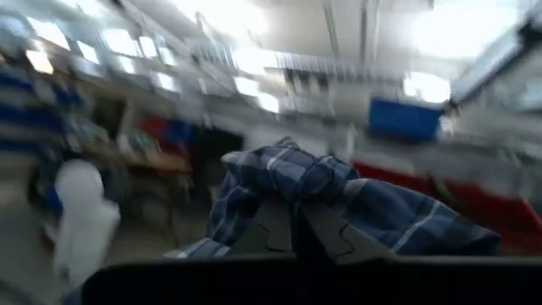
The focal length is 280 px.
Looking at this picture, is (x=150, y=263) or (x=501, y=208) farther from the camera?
(x=501, y=208)

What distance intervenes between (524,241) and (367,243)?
1.971 m

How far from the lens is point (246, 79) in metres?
4.126

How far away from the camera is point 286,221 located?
76 mm

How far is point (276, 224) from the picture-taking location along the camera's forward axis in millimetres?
75

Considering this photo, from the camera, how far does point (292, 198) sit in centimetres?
9.3

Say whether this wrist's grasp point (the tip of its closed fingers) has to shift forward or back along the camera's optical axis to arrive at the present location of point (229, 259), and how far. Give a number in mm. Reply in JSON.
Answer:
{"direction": "back", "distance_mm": 74}

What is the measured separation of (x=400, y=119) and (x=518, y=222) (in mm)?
865

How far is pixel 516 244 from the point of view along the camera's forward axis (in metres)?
1.453

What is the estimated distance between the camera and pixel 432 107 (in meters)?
1.768

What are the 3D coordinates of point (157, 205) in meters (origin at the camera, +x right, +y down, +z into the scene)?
(-1.410, 0.615, 3.347)

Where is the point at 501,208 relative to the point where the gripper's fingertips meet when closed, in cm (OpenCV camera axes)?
(132.3, 29.3, 147.1)

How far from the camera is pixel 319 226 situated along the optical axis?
0.242ft

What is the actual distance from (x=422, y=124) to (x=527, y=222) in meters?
0.776

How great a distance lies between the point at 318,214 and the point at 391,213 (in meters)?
0.042

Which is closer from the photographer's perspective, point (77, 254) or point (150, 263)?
point (150, 263)

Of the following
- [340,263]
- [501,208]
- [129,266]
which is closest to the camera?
[129,266]

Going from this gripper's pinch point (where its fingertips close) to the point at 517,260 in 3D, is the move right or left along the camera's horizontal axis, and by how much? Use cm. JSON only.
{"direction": "right", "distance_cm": 2.3}

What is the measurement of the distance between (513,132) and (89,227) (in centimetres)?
381.8

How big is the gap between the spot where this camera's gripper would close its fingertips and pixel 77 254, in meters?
2.457

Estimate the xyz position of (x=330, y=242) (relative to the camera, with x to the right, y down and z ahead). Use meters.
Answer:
(0.014, 0.021, 0.065)

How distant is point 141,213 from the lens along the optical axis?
10.792 ft

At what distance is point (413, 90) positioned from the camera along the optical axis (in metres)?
3.118

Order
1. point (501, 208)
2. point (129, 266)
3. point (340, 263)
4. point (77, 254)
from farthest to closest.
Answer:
1. point (77, 254)
2. point (501, 208)
3. point (340, 263)
4. point (129, 266)

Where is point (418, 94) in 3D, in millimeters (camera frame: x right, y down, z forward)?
(1655, -690, 3097)

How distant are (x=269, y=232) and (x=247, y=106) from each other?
4.162 meters
